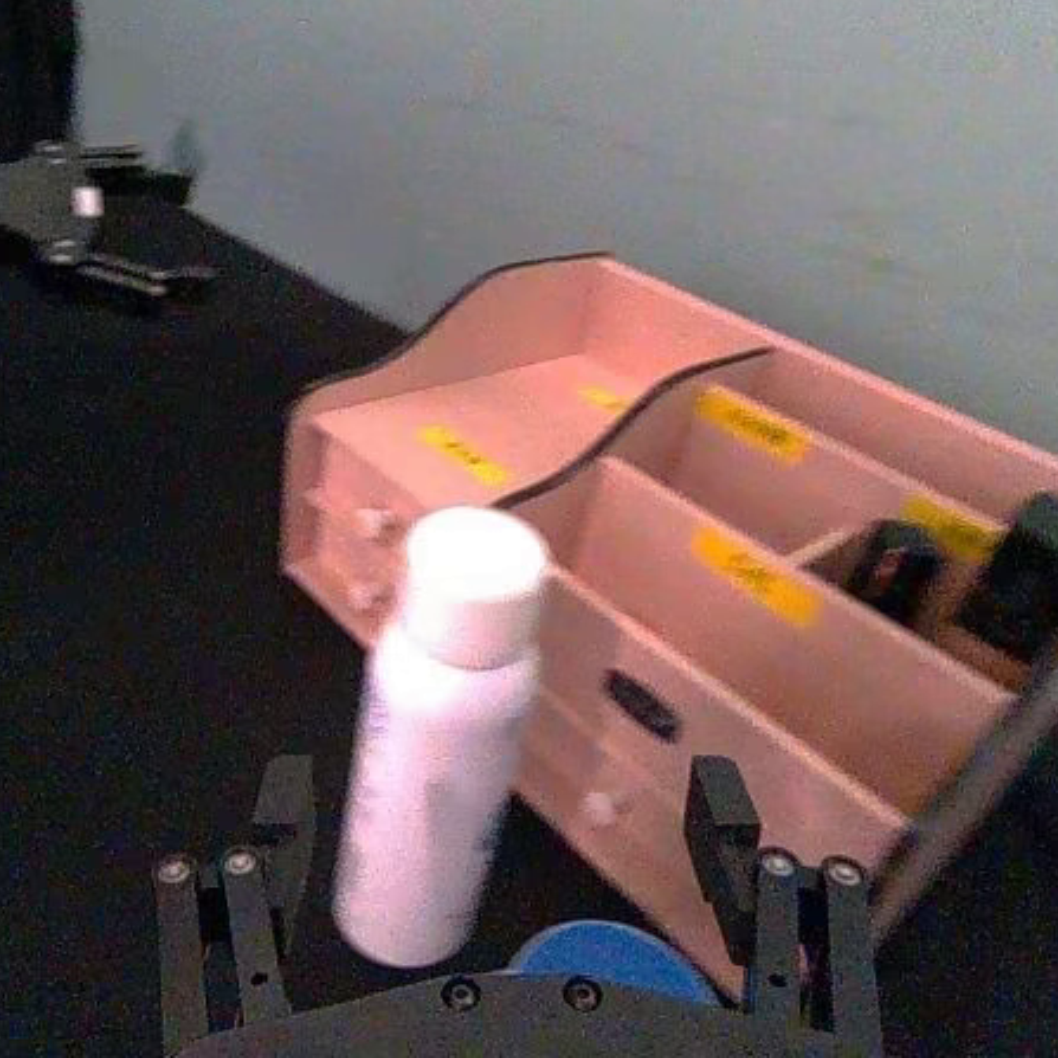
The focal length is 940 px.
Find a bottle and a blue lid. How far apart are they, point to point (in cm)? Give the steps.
Bottle: pixel (443, 739), depth ≈ 22.7 cm
Blue lid: pixel (595, 955), depth ≈ 23.7 cm
Gap across the image ≈ 7.0 cm
Depth gap = 23.7 − 22.7 = 1.0 cm
Distance = √(gap across the image² + depth gap²) = √(7.0² + 1.0²) = 7.1 cm
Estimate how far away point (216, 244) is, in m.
0.819
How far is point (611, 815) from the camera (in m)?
0.315
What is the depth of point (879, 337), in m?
0.470
